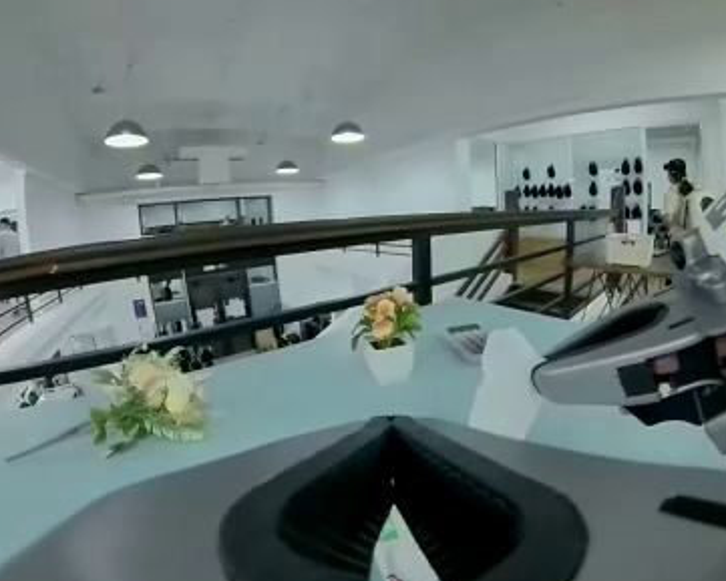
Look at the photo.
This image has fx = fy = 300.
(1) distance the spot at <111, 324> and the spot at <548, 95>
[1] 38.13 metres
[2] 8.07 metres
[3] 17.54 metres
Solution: [2]
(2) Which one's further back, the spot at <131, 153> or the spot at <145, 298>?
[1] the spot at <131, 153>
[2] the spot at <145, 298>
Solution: [2]
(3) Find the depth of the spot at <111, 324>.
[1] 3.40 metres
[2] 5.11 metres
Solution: [2]
